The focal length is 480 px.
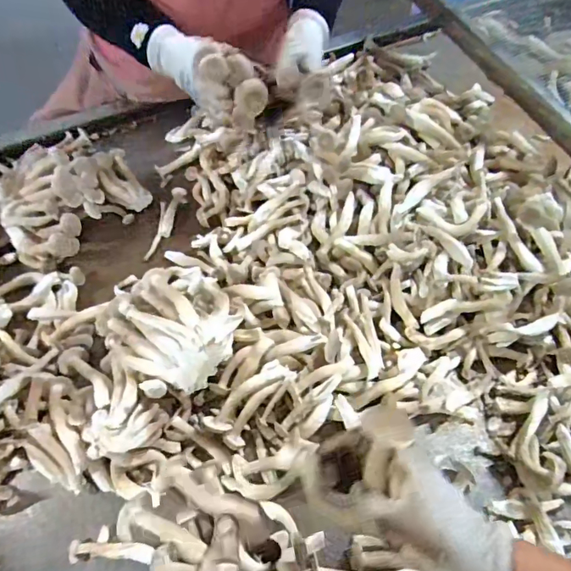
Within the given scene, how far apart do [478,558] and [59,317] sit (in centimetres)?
53.8

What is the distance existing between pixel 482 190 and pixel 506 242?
0.087m

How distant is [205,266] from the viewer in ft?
2.165

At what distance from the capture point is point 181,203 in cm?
75.3

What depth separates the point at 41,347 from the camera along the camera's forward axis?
0.614 metres

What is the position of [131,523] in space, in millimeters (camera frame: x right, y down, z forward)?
(-124, 193, 388)

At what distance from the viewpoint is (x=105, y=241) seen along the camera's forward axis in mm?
717

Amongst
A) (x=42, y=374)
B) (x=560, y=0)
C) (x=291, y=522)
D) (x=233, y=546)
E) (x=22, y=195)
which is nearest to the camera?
(x=233, y=546)

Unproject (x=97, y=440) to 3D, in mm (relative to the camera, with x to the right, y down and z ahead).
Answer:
(-184, 153, 471)

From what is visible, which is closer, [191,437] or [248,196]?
[191,437]

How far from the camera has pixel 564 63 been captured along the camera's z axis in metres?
0.905

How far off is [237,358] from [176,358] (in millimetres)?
79

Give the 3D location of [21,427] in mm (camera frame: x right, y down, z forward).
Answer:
(-290, 156, 526)

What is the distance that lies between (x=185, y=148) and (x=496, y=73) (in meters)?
0.516

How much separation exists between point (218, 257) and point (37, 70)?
3.898 ft

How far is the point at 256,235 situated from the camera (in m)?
0.665

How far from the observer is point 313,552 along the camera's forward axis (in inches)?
19.61

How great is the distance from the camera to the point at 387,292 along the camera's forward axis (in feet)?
2.031

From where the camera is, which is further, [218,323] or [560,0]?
[560,0]

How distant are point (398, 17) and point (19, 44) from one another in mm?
1108

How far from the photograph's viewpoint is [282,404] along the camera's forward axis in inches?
22.69

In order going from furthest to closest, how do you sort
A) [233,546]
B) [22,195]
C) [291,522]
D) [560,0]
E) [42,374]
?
1. [560,0]
2. [22,195]
3. [42,374]
4. [291,522]
5. [233,546]
